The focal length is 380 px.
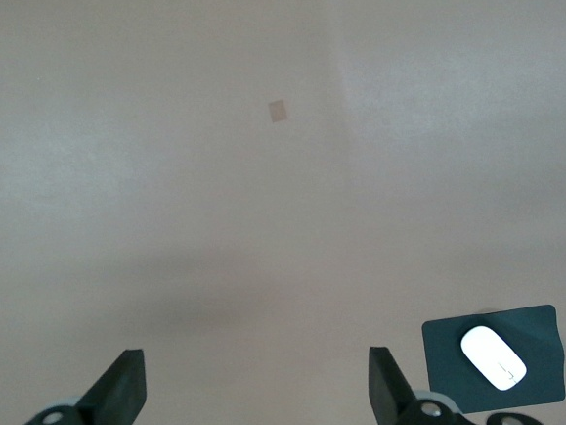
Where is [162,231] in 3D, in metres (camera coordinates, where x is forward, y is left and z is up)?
(0.594, 0.189, -0.030)

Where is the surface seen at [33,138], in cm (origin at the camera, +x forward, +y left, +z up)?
(58.6, 38.9, 11.5)

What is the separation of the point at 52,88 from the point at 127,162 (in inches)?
6.29

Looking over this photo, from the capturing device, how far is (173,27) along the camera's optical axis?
21.96 inches

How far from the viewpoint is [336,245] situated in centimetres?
58.4

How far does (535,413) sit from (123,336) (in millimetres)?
673

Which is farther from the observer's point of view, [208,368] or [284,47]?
[208,368]

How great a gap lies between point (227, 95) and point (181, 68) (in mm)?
80

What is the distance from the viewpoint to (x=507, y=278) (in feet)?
1.90

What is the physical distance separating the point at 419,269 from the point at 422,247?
0.04 m

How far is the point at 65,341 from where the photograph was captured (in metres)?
0.62

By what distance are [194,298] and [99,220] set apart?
19.3cm

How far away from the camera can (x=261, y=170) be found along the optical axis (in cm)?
57.7

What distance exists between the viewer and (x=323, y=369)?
0.61 metres

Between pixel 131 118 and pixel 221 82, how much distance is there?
14.8cm

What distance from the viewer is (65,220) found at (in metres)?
0.60

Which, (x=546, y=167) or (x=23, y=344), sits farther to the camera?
(x=23, y=344)

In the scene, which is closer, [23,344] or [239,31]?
[239,31]

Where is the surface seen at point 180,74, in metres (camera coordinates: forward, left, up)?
(0.566, 0.154, 0.206)

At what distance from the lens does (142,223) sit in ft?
1.95

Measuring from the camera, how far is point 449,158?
56.2 centimetres
